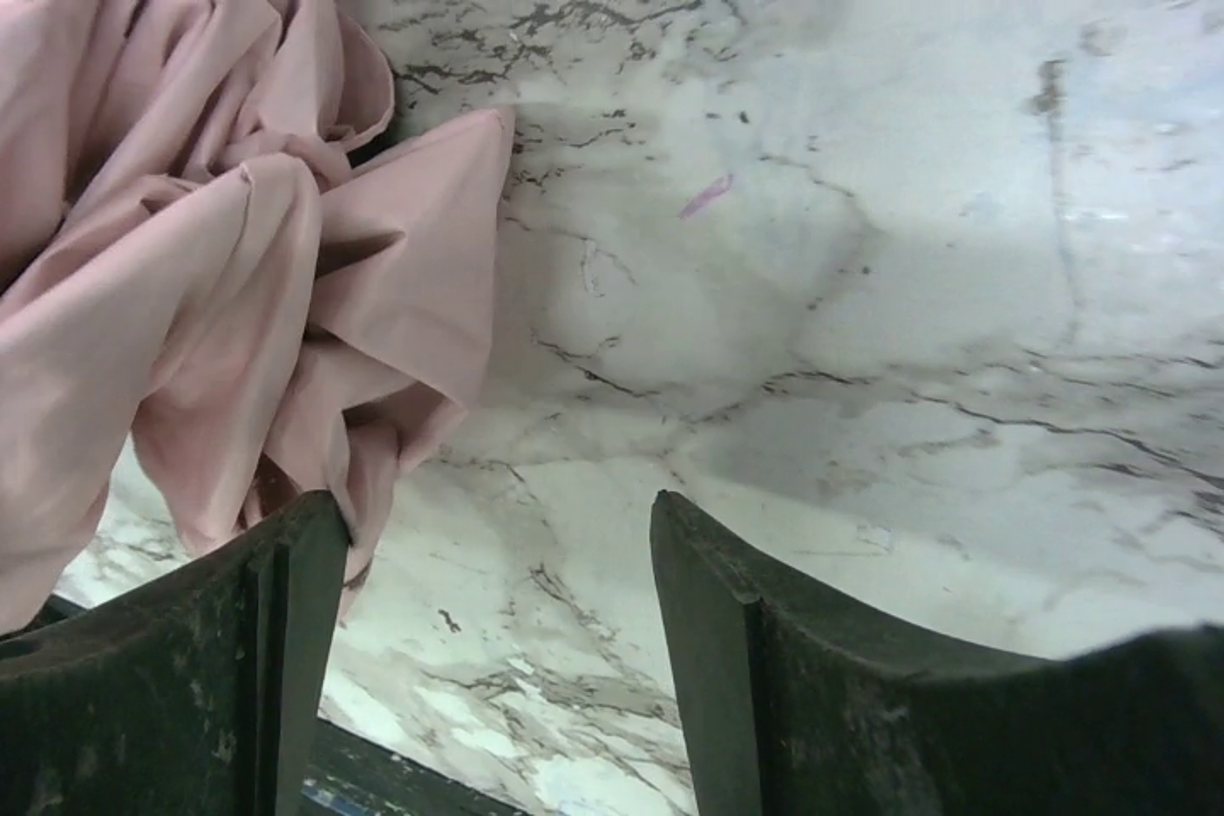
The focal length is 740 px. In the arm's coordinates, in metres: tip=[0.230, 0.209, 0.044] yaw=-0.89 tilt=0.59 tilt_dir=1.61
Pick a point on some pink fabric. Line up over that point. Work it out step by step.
Pink fabric: at (109, 259)
Spot straight below the gripper: (562, 432)
Offset right in the picture: about -0.037 m
Offset up in the picture: about 0.059 m
Picture right, in the arm's axes = (cos(yaw), sin(yaw)) = (cos(-0.89), sin(-0.89)) = (0.629, -0.777)
Picture up, in the arm's axes = (-sin(yaw), cos(yaw)) = (0.777, 0.629)
Move = offset right * picture right + offset up * picture up = -0.037 * (0.629, -0.777) + 0.059 * (0.777, 0.629) = (0.023, 0.066) m
Goal = tip + move = (0.230, 0.209) + (0.023, 0.066) = (0.253, 0.275) m
Length of the move = sqrt(0.023^2 + 0.066^2) = 0.070 m
Lined up to begin with (within 0.02 m)? 0.070 >= 0.02, so no
